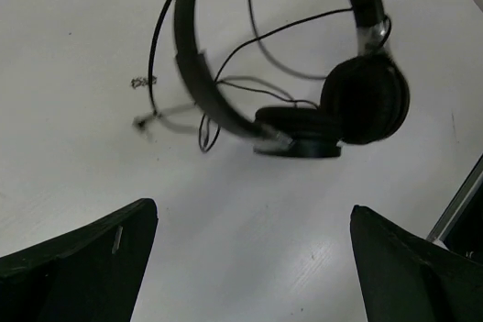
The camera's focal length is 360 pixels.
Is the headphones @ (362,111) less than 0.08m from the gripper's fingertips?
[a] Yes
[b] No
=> [b] No
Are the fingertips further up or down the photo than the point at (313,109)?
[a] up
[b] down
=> [b] down
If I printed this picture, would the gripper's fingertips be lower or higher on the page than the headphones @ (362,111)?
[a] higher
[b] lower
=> [b] lower
